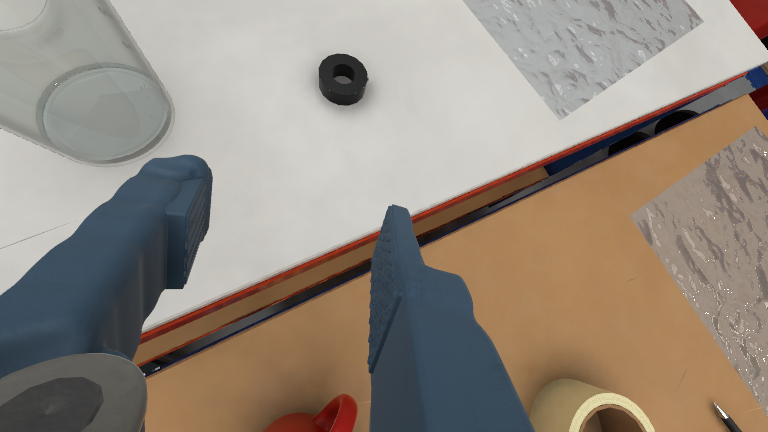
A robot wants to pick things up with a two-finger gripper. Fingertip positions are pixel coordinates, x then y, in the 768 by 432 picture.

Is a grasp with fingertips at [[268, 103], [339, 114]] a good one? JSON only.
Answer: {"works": false, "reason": "misses"}

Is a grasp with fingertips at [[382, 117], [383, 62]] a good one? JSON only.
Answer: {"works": false, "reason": "misses"}

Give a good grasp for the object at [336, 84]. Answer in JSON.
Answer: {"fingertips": [[309, 77], [375, 88]]}

